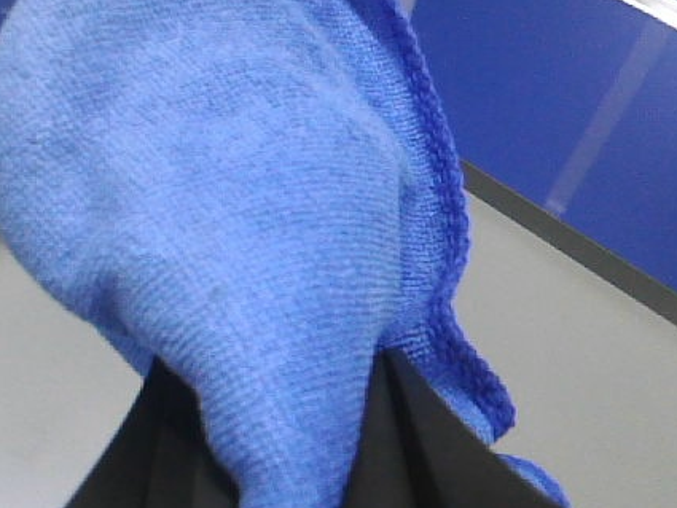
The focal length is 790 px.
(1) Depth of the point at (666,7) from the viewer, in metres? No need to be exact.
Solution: 1.05 metres
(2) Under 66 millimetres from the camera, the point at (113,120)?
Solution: No
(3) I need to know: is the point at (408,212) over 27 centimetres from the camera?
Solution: No
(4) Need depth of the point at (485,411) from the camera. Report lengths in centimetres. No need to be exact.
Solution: 14 centimetres
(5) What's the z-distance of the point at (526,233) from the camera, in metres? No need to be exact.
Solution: 1.48 metres
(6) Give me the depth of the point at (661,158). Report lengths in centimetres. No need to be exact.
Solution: 119 centimetres
